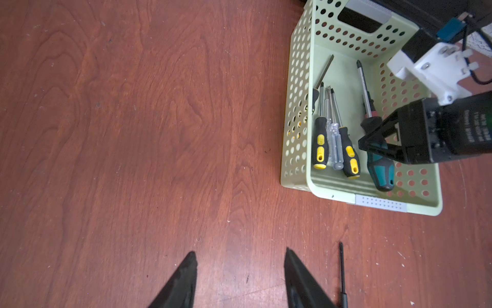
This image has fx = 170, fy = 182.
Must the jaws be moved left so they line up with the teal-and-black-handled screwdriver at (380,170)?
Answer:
nope
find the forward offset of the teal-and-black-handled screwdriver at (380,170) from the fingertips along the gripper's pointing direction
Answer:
6.5 in more.
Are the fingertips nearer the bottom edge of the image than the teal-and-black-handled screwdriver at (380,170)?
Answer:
Yep.
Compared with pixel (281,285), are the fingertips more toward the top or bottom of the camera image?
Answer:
The fingertips are nearer the top of the camera image than pixel (281,285).
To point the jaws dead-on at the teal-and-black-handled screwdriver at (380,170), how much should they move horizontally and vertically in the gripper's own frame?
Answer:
Move the gripper 8.4 in right and 2.0 in down.
